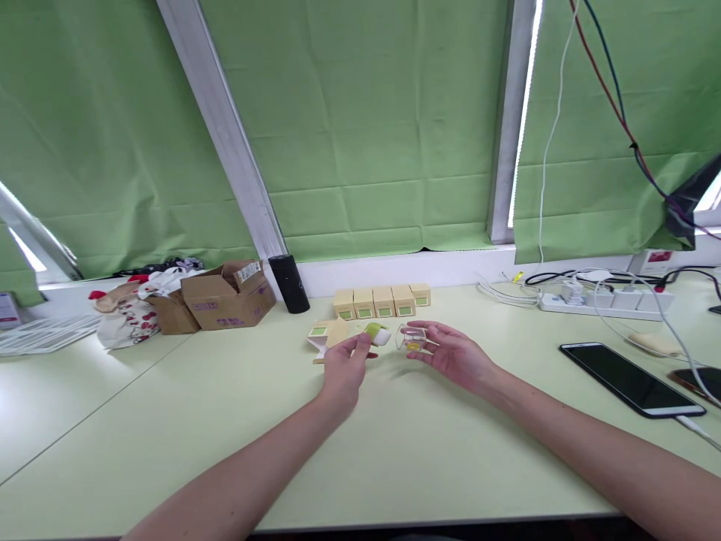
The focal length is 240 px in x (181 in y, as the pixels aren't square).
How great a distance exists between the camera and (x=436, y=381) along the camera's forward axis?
409 millimetres

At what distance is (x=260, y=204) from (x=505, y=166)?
730mm

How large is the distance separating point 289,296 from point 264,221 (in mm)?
319

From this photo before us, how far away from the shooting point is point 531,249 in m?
0.719

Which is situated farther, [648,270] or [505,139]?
[648,270]

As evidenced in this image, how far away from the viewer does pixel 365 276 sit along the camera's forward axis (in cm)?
78.9

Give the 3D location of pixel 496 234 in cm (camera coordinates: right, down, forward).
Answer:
(45.2, -16.0, 77.4)

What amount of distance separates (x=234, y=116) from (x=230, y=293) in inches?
23.86

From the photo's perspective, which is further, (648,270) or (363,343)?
(648,270)

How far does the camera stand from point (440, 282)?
0.788m

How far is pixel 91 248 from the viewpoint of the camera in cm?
90.2

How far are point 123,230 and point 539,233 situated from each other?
134.1 cm

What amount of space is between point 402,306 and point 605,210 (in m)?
0.727

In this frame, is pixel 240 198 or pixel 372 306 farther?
pixel 240 198

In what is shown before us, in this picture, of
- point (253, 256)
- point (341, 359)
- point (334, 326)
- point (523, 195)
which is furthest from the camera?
point (253, 256)

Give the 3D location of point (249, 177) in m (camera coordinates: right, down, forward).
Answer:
(-0.314, -0.350, 0.697)

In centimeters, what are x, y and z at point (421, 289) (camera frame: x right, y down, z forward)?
(16.8, 6.9, 65.2)

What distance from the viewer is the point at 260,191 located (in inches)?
28.57

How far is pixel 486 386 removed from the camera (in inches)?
12.10

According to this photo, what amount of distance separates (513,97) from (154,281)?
112.9 cm

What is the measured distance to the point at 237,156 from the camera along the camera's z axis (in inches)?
26.23

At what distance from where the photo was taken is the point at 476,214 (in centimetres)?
78.5

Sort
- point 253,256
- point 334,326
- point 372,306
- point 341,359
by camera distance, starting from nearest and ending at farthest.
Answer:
point 341,359
point 334,326
point 372,306
point 253,256
